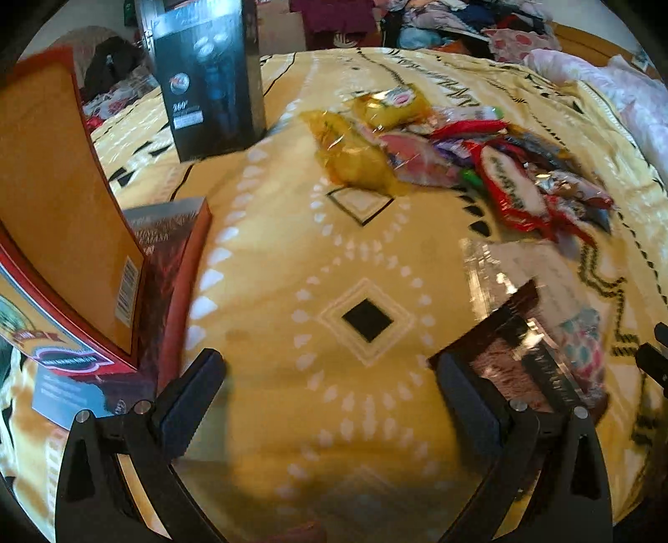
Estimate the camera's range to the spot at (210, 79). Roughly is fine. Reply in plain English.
About 17 cm from the camera.
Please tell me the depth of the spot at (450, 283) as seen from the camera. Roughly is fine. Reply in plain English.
Depth: 13 cm.
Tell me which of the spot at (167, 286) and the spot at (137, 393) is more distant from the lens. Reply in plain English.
That would be the spot at (167, 286).
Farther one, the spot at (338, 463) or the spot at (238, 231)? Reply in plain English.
The spot at (238, 231) is the farther one.
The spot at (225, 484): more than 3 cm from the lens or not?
yes
